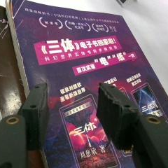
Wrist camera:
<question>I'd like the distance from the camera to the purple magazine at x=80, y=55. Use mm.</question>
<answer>172 millimeters</answer>
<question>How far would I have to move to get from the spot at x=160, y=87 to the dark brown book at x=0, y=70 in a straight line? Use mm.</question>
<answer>201 millimeters</answer>
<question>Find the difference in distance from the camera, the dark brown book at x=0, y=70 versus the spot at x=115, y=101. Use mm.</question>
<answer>40 millimeters</answer>
